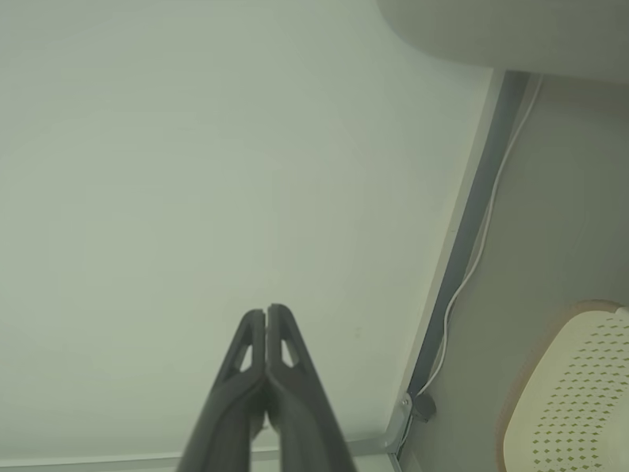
(1) i need the depth for the spot at (0, 330)
Solution: 702 mm
(2) Please compare the spot at (367, 443) and the spot at (526, 136) and say which is nearer to the camera.
Solution: The spot at (526, 136)
(3) i need the depth for the spot at (347, 247)
Solution: 826 mm
(4) In this photo, does the spot at (347, 402) lie less than 2000 mm from the point the shot was taken from? (Y/N)
Solution: Y
(5) Guess how far the spot at (482, 174) is from the lens.
Solution: 830 mm
(6) If I'm looking through this camera, how far away is the spot at (121, 193)?
Solution: 670 mm
